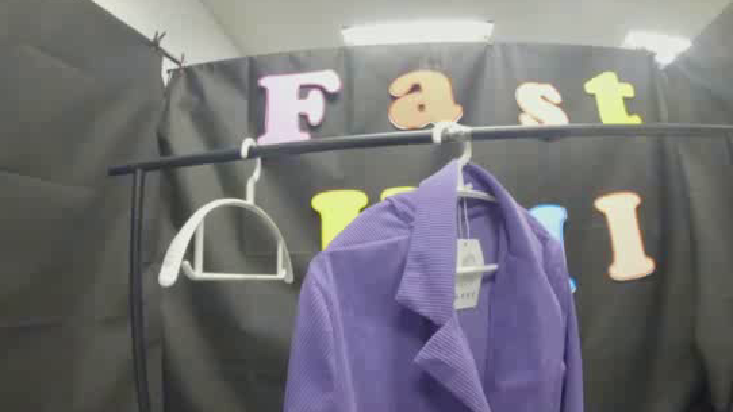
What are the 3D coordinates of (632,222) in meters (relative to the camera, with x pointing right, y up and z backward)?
(0.845, -0.048, -1.184)

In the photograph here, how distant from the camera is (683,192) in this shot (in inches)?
45.09

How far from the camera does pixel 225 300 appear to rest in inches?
45.24

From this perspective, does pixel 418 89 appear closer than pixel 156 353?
No

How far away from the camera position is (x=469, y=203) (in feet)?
1.728

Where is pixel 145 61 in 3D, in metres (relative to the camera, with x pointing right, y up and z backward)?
(-0.807, 0.627, -1.377)

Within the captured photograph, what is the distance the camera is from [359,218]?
0.423 m

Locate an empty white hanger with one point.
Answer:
(227, 239)

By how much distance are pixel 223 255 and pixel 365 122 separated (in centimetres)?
65.8

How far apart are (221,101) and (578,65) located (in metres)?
1.315

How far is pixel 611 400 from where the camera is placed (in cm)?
100.5

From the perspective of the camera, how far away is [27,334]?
2.365ft

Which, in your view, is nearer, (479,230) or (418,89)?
(479,230)

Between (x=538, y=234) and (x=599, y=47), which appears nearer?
(x=538, y=234)

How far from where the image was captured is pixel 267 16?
9.043 feet

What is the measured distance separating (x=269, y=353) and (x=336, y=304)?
2.782ft

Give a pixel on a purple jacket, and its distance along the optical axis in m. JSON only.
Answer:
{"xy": [403, 381], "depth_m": 0.397}

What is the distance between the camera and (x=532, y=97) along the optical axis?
4.450ft

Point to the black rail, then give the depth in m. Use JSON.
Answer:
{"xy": [423, 137], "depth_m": 0.524}

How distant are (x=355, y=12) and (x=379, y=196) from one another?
6.811ft
